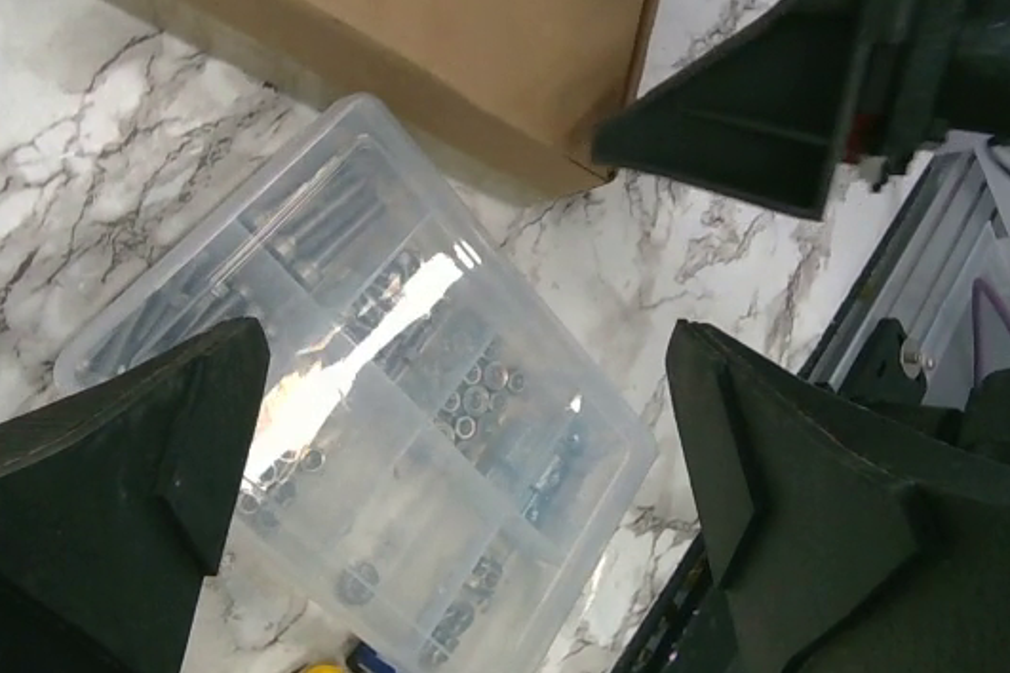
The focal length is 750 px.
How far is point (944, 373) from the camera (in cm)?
58.8
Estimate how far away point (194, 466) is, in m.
0.115
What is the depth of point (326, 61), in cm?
26.2
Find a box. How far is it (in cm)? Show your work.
Position in the image: (447, 462)
Endpoints: (257, 555), (526, 286)
Apparent span = sqrt((526 - 257)^2 + (555 - 286)^2) = 380 px
Real span: about 13.9 cm
Depth = focal length * real span / apparent span = 750 * 13.9 / 380 = 27.4 cm
